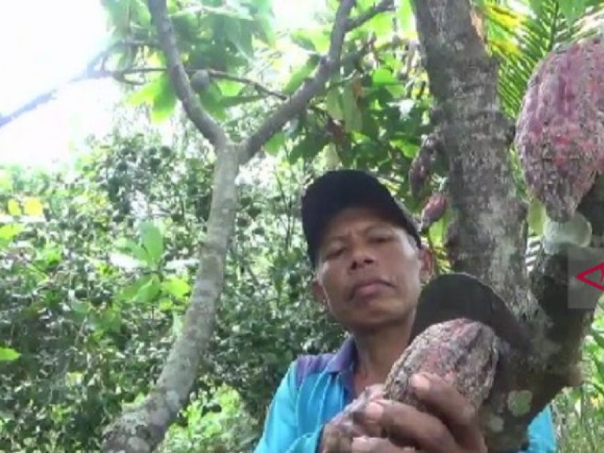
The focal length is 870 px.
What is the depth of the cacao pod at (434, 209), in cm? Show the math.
Endpoints: (443, 192), (421, 231)
Physical size ≈ 4.5 cm
Size in pixels = √((443 − 421)² + (231 − 192)²) = 45 px
Depth = focal length × physical size ÷ size in pixels = 870 × 4.5 ÷ 45 = 87.0 cm
